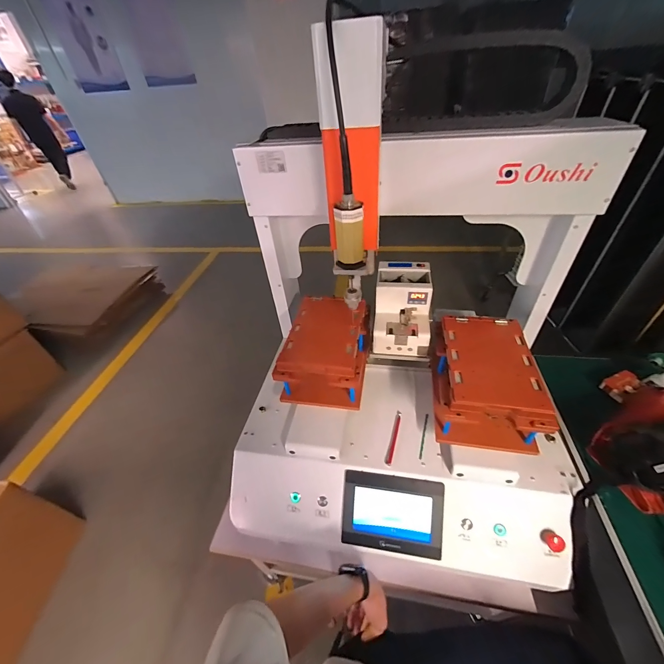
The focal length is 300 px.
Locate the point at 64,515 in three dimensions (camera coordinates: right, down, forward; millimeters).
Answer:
(-1002, 692, 1145)

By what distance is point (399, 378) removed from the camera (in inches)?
31.00

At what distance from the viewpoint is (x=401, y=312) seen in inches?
28.64

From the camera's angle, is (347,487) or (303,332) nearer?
(347,487)

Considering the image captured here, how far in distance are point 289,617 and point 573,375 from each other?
770mm

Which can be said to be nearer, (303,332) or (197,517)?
(303,332)

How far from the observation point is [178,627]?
42.86 inches

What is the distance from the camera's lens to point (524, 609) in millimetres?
580

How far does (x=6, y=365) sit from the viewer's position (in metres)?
1.557

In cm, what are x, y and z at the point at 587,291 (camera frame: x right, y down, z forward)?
(119.5, -18.8, 139.7)

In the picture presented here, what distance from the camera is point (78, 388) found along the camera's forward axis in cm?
175.8

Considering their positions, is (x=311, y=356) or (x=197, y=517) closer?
(x=311, y=356)

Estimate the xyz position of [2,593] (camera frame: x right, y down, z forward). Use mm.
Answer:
(-985, 782, 912)

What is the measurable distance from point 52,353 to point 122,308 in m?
0.440

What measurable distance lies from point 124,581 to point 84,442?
2.331 feet

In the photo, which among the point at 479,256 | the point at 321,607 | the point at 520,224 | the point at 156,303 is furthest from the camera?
the point at 156,303

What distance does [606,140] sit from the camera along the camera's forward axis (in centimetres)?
51.7

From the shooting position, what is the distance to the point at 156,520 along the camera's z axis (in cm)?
129.0

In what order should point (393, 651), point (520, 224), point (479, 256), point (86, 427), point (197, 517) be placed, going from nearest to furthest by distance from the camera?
1. point (393, 651)
2. point (520, 224)
3. point (197, 517)
4. point (86, 427)
5. point (479, 256)

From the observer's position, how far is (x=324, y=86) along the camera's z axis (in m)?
0.446

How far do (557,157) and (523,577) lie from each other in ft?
2.657

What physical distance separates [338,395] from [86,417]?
1617 millimetres

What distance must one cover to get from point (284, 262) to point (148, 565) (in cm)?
128.0
